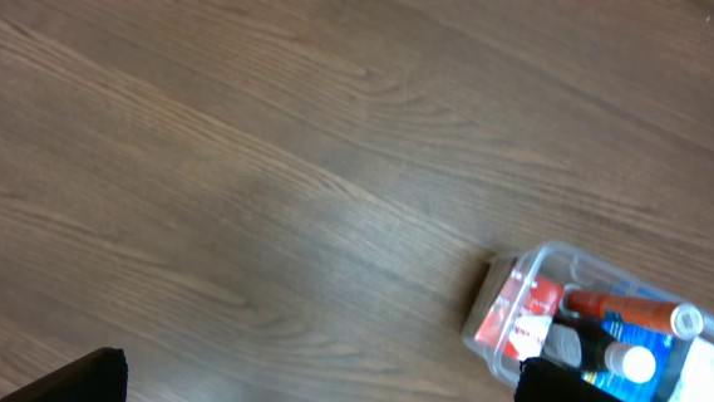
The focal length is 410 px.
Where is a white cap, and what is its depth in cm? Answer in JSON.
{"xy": [629, 358], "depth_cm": 34.3}
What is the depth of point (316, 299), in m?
0.439
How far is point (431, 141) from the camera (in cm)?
45.4
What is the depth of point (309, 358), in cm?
43.6
